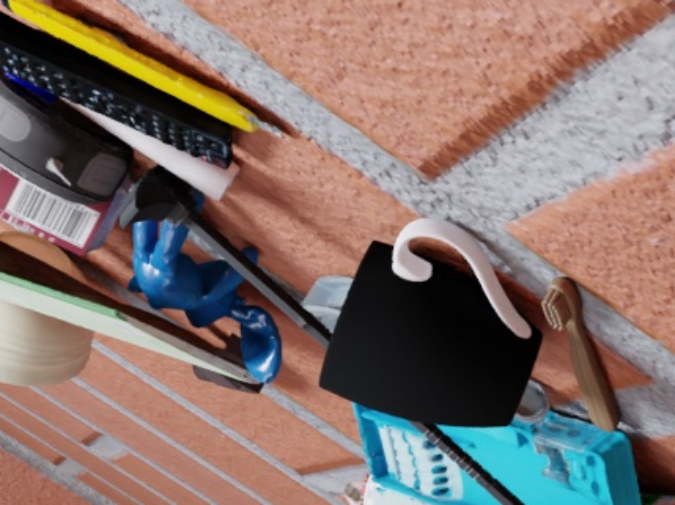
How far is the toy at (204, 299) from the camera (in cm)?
92.0
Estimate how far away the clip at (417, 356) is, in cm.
84.1
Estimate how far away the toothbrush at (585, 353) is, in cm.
75.7
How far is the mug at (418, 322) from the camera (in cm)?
73.8
